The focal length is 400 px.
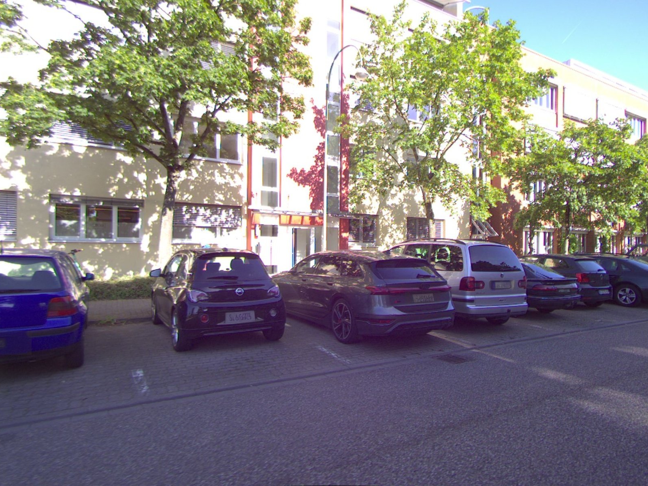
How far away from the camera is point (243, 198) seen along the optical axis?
1747cm

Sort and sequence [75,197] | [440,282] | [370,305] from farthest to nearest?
[75,197]
[440,282]
[370,305]

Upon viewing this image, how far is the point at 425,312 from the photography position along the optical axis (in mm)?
6155

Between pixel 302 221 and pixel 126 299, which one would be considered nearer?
pixel 126 299

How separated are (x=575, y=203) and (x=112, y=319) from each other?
23828 mm

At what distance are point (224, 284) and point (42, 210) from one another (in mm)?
11595

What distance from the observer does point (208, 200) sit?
1676 cm

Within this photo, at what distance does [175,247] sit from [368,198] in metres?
9.74

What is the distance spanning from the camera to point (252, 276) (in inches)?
244

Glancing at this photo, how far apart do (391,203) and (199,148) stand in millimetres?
11924

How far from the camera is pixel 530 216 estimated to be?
2137cm

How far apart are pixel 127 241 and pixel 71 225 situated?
187 centimetres

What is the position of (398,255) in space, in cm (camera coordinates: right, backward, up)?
(127, -677, -21)

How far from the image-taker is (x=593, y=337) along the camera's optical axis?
7057 millimetres

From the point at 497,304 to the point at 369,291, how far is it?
9.67 ft

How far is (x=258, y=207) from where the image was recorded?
1729 cm

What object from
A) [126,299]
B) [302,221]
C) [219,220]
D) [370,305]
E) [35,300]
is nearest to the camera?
[35,300]

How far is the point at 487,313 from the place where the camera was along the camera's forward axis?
7.33 metres

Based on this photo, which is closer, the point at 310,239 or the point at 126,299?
the point at 126,299

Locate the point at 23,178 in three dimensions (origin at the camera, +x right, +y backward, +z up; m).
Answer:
(-10.13, -13.77, 2.09)

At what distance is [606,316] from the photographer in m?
9.37

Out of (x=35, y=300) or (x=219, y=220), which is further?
(x=219, y=220)

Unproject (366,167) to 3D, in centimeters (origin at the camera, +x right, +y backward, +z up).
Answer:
(165, -1553, 284)
